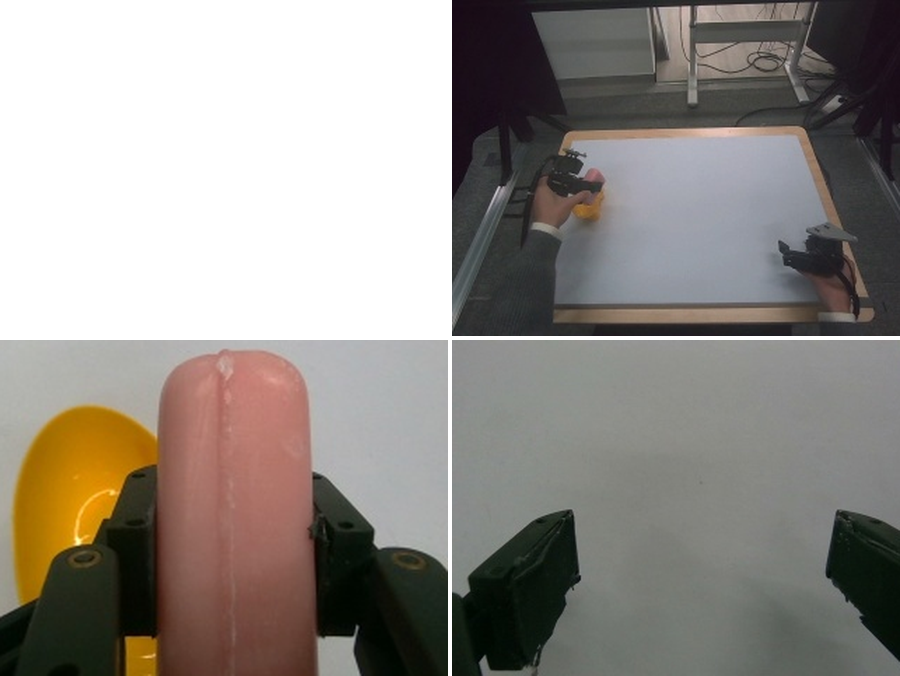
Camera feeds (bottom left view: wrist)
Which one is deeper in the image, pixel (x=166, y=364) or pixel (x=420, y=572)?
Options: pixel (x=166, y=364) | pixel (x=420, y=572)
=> pixel (x=166, y=364)
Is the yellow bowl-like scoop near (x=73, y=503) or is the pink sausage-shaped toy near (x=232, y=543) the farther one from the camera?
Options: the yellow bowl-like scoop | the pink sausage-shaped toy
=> the yellow bowl-like scoop
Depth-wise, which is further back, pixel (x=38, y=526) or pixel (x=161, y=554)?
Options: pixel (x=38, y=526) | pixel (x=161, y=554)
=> pixel (x=38, y=526)
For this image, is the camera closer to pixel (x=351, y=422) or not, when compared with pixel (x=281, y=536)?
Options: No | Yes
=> No
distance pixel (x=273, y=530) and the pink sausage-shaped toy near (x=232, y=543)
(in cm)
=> 0.9cm
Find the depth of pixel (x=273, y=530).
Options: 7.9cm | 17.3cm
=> 7.9cm
